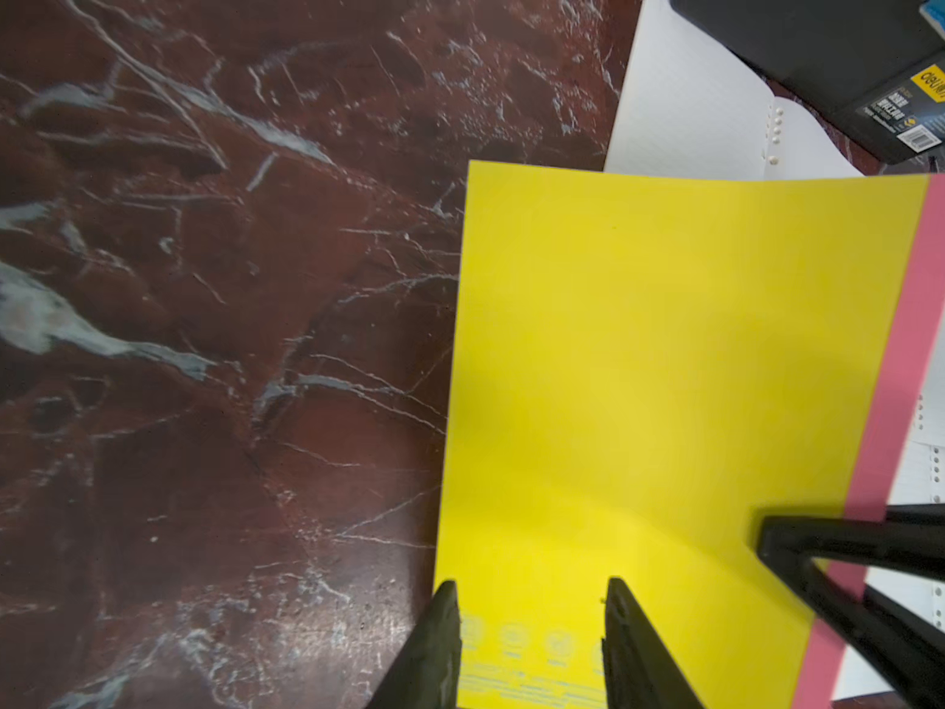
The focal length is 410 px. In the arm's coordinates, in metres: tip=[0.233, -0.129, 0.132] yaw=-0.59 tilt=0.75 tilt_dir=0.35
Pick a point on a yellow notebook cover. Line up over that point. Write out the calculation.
Yellow notebook cover: pixel (675, 315)
Spot straight below the gripper: (411, 500)
Offset right in the picture ≈ 0.064 m
Offset up in the picture ≈ 0.070 m
Picture right, in the arm's axes = (cos(yaw), sin(yaw)) = (cos(-0.59), sin(-0.59)) = (0.831, -0.556)
Picture up, in the arm's axes = (-sin(yaw), cos(yaw)) = (0.556, 0.831)
Move = offset right × picture right + offset up × picture up = 0.064 × (0.831, -0.556) + 0.070 × (0.556, 0.831) = (0.092, 0.023) m
Goal = tip + move = (0.233, -0.129) + (0.092, 0.023) = (0.325, -0.106) m
Distance to move = √(0.092² + 0.023²) = 0.095 m
Lined up already (within 0.02 m)? 0.095 ≥ 0.02, so no
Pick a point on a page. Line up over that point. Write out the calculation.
Page: pixel (696, 102)
Spot straight below the gripper: (411, 500)
Offset right in the picture ≈ 0.205 m
Offset up in the picture ≈ 0.261 m
Picture right, in the arm's axes = (cos(yaw), sin(yaw)) = (cos(-0.59), sin(-0.59)) = (0.831, -0.556)
Picture up, in the arm's axes = (-sin(yaw), cos(yaw)) = (0.556, 0.831)
Move = offset right × picture right + offset up × picture up = 0.205 × (0.831, -0.556) + 0.261 × (0.556, 0.831) = (0.315, 0.103) m
Goal = tip + move = (0.233, -0.129) + (0.315, 0.103) = (0.548, -0.026) m
Distance to move = √(0.315² + 0.103²) = 0.331 m
Lined up already (within 0.02 m)? 0.331 ≥ 0.02, so no
